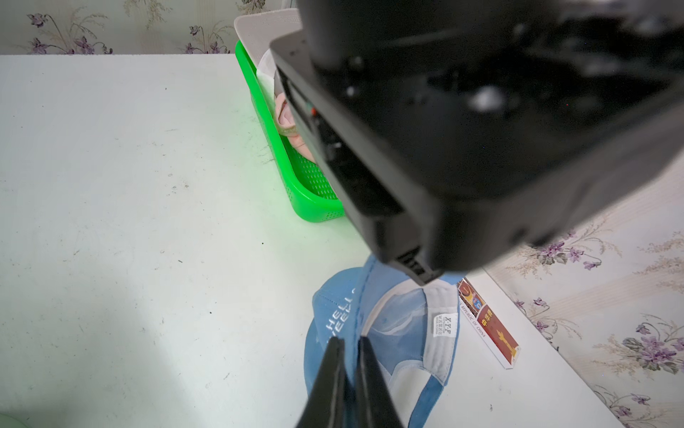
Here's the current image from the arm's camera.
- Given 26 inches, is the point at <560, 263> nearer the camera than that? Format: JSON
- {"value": true}
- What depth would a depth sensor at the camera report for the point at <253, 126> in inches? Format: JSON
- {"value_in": 18.1}
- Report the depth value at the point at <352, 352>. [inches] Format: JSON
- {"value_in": 3.1}
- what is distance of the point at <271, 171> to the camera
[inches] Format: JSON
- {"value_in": 16.6}
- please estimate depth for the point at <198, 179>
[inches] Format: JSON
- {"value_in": 14.2}
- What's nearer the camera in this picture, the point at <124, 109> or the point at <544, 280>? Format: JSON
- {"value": "point at <124, 109>"}
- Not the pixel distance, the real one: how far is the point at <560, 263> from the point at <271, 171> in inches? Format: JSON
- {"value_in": 22.0}
